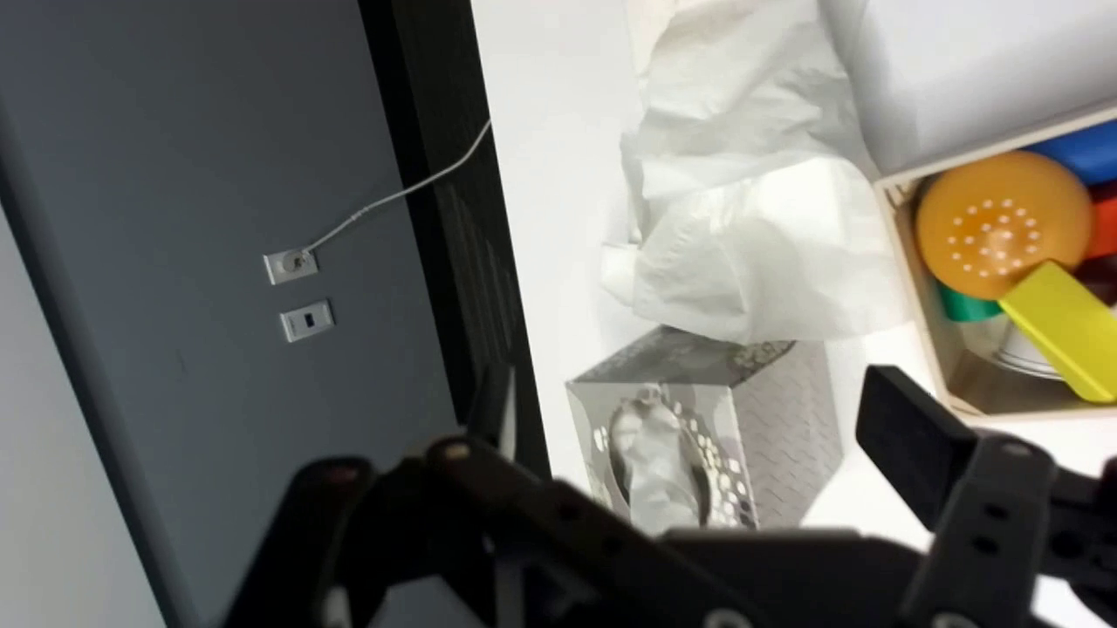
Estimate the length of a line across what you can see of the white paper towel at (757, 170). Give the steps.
Actual size: about 15.2 cm
Endpoints: (628, 176), (873, 165)
Apparent size = sqrt((873 - 628)^2 + (176 - 165)^2) = 245 px
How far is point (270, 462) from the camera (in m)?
1.471
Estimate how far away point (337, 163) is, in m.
1.545
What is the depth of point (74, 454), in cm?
121.9
